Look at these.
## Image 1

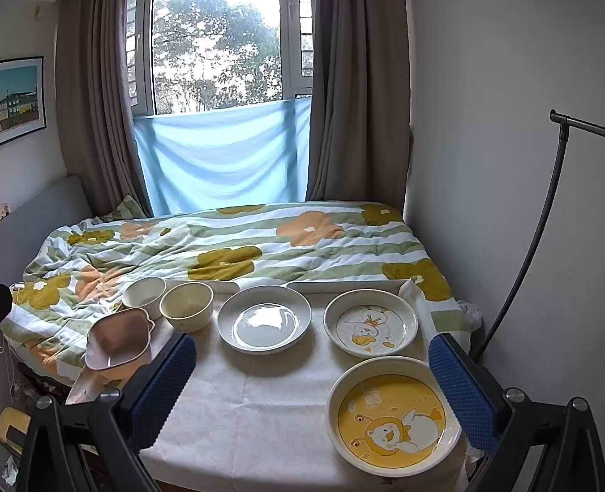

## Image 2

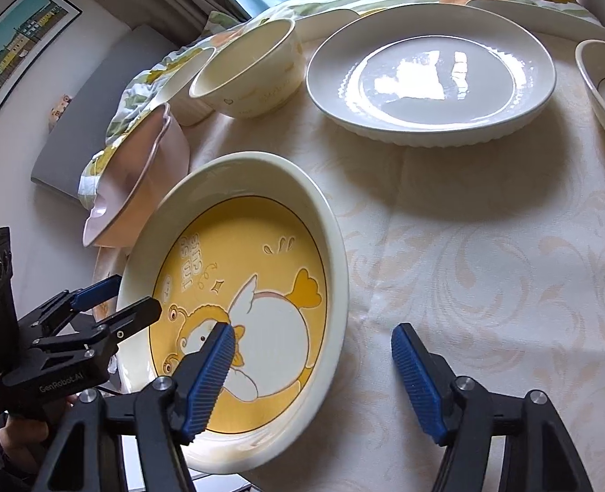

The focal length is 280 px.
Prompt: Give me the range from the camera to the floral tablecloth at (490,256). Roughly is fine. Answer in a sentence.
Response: The floral tablecloth at (490,256) sits 107 mm from the camera.

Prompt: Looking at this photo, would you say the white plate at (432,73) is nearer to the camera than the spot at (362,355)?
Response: Nope.

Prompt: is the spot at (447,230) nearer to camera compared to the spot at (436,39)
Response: Yep.

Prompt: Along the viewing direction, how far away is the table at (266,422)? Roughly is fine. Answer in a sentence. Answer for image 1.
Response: The camera sees the table at (266,422) at a depth of 333 mm.

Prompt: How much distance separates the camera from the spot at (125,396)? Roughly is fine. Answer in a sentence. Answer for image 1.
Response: The distance from the camera to the spot at (125,396) is 64 mm.

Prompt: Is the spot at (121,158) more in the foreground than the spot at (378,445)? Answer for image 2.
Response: Nope.

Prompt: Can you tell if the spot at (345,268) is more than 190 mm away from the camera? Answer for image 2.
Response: Nope.

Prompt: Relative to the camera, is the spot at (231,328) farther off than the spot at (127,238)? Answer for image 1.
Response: Nope.

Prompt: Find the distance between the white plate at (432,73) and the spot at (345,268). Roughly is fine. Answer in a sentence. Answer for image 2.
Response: Going straight from the white plate at (432,73) to the spot at (345,268) covers 170 mm.

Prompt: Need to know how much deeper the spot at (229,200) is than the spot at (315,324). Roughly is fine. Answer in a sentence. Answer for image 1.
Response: Relative to the spot at (315,324), the spot at (229,200) is further back by 1204 mm.

